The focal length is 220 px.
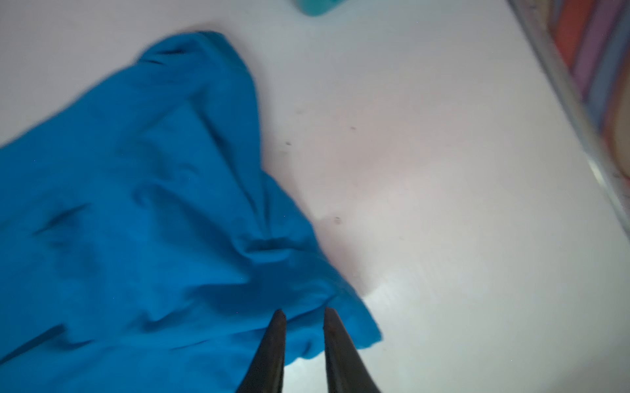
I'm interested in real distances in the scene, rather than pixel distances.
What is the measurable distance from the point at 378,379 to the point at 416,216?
0.129 metres

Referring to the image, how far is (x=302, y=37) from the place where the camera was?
18.0cm

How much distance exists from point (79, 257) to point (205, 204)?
0.101m

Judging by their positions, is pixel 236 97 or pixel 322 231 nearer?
pixel 236 97

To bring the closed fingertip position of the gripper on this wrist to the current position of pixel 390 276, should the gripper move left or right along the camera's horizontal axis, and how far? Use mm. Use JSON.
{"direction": "right", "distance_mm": 72}

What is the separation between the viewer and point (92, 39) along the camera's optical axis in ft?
0.585

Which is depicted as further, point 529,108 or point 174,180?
point 529,108

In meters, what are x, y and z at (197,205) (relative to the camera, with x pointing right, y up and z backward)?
(-0.078, -0.007, -0.162)

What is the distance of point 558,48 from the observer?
22.9 cm

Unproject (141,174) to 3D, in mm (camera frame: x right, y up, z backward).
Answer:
(-116, 14, -158)

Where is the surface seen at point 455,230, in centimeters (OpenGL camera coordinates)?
(12.6, -2.7, -18.2)

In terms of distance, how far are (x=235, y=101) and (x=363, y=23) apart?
12.3 cm

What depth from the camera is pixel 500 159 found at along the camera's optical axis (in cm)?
18.3

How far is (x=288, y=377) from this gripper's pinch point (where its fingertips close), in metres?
0.124

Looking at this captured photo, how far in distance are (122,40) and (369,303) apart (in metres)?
0.285

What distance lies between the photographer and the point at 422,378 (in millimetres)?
182

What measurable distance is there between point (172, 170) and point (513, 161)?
0.271m

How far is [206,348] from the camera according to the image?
16.4 cm

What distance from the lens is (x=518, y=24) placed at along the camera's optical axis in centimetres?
18.4

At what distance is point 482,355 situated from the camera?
182mm

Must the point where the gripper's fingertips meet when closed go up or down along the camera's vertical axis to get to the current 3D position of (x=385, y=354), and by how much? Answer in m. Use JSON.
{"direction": "down", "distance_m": 0.072}

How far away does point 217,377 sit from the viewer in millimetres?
167

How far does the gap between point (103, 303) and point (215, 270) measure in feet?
0.294

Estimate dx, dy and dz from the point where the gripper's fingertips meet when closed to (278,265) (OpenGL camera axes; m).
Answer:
(-0.017, 0.002, -0.070)
